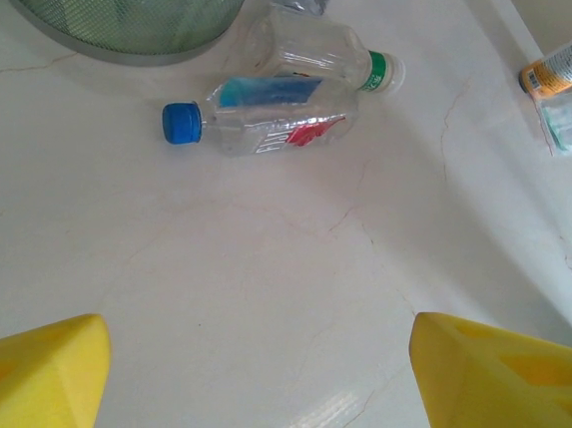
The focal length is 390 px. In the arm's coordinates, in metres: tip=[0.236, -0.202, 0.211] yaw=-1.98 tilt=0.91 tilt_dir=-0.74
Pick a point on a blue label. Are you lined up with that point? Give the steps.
Blue label: pixel (243, 91)
Going straight down, the gripper lands at: (148, 344)
Error right in the image: about 0.045 m
Error up in the image: about 0.177 m
Image right, in the arm's axes = (cos(yaw), sin(yaw)) = (cos(-1.98), sin(-1.98)) = (-0.398, -0.917)
Image up, in the arm's axes = (-sin(yaw), cos(yaw)) = (0.917, -0.398)
Move = error right * image right + error up * image up = 0.045 * (-0.398, -0.917) + 0.177 * (0.917, -0.398) = (0.144, -0.112) m
New position = tip + move = (0.236, -0.202) + (0.144, -0.112) = (0.380, -0.314) m
Length of the move = sqrt(0.144^2 + (-0.112)^2) = 0.182 m
Lined up (within 0.02 m)? 0.182 >= 0.02, so no
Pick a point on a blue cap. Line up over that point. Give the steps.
Blue cap: pixel (183, 116)
Going straight down, the gripper lands at: (148, 344)
Error right in the image: about 0.004 m
Error up in the image: about 0.152 m
Image right, in the arm's axes = (cos(yaw), sin(yaw)) = (cos(-1.98), sin(-1.98)) = (-0.398, -0.917)
Image up, in the arm's axes = (-sin(yaw), cos(yaw)) = (0.917, -0.398)
Move = error right * image right + error up * image up = 0.004 * (-0.398, -0.917) + 0.152 * (0.917, -0.398) = (0.138, -0.064) m
New position = tip + move = (0.236, -0.202) + (0.138, -0.064) = (0.374, -0.266) m
Length of the move = sqrt(0.138^2 + (-0.064)^2) = 0.152 m
Lined up already (within 0.02 m)? 0.152 >= 0.02, so no
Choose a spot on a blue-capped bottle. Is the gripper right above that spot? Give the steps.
Blue-capped bottle: pixel (254, 114)
Going straight down, the gripper lands at: (148, 344)
Error right in the image: about 0.054 m
Error up in the image: about 0.159 m
Image right, in the arm's axes = (cos(yaw), sin(yaw)) = (cos(-1.98), sin(-1.98)) = (-0.398, -0.917)
Image up, in the arm's axes = (-sin(yaw), cos(yaw)) = (0.917, -0.398)
Move = error right * image right + error up * image up = 0.054 * (-0.398, -0.917) + 0.159 * (0.917, -0.398) = (0.124, -0.113) m
New position = tip + move = (0.236, -0.202) + (0.124, -0.113) = (0.360, -0.315) m
Length of the move = sqrt(0.124^2 + (-0.113)^2) = 0.168 m
Lined up (within 0.02 m)? 0.168 >= 0.02, so no
